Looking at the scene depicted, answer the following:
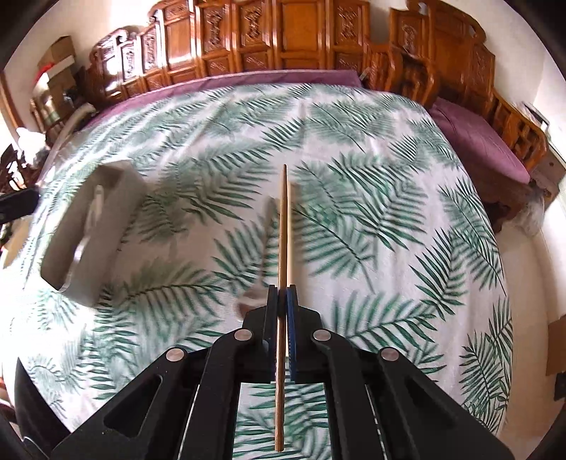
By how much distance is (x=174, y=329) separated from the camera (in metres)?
0.176

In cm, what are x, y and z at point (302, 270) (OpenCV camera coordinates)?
(2.0, 2.9, 20.1)

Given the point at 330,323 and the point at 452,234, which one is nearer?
the point at 330,323

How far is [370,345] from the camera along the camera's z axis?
16.0cm

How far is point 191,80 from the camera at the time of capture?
940 millimetres

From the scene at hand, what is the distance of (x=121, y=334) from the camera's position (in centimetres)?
17.0

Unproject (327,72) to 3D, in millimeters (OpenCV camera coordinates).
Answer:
(216, -788, 797)

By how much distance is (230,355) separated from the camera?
0.067 metres

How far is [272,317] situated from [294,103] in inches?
16.97

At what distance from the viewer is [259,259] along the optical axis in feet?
0.689

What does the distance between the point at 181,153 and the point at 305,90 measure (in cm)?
32.6

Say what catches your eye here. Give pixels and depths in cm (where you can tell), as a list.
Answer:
- wooden chopstick (283, 218)
- grey tray (105, 247): 20.5 cm
- leaf-print cloth (372, 213): 23.2 cm

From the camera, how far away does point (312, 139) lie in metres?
0.310

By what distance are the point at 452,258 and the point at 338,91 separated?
44.6 cm

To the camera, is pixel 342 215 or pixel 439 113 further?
pixel 439 113

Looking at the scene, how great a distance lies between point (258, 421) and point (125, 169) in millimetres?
364

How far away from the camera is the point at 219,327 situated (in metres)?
0.177

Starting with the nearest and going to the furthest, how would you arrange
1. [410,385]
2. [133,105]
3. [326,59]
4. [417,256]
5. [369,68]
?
[410,385] → [417,256] → [369,68] → [326,59] → [133,105]
